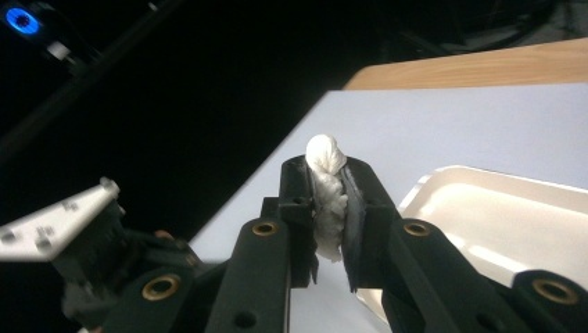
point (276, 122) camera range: 95.5 centimetres.
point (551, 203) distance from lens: 21.8 centimetres.
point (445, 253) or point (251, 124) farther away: Point (251, 124).
